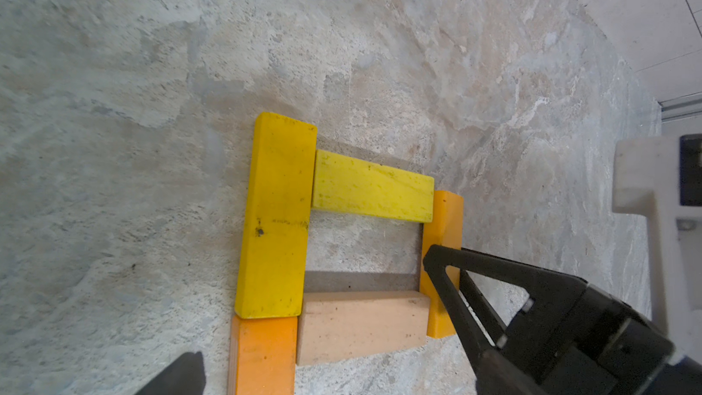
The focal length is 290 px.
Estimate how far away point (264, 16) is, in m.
0.149
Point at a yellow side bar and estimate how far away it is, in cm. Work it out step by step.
Position in the image: (361, 187)
Endpoints: (370, 214), (377, 164)
Span in the image = √((377 - 370)² + (214 - 164)²) = 50 px
Actual span ≈ 2.7 cm
Distance = focal length · actual span / span in the image = 290 · 2.7 / 50 = 15.7 cm
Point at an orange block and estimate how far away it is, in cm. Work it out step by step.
Position in the image: (264, 339)
Endpoints: (228, 377), (294, 381)
Span in the image = √((294 - 228)² + (381 - 377)²) = 66 px
Actual span ≈ 3.0 cm
Distance = focal length · actual span / span in the image = 290 · 3.0 / 66 = 13.2 cm
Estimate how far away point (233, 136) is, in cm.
13.8
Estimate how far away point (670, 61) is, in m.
0.471
